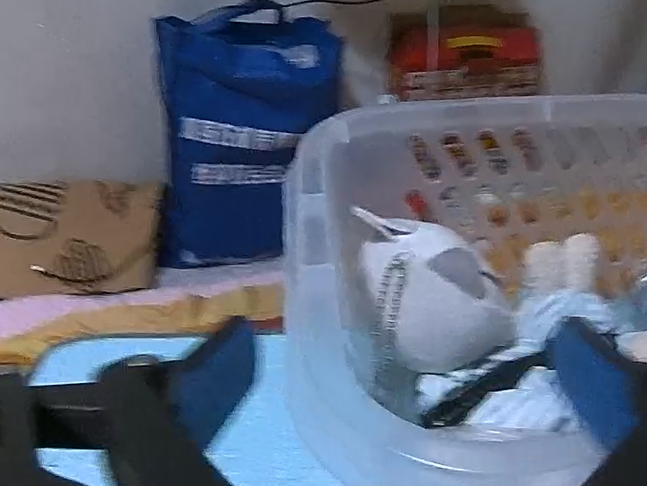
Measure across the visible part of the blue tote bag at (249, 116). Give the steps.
Actual size ≈ 38.1 cm
Opposite edges: (247, 1), (253, 259)
Size in pixels = √((253 - 247)² + (259 - 1)²) = 258 px
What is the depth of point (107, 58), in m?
0.875
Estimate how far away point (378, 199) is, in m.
0.284
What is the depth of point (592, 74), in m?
1.230
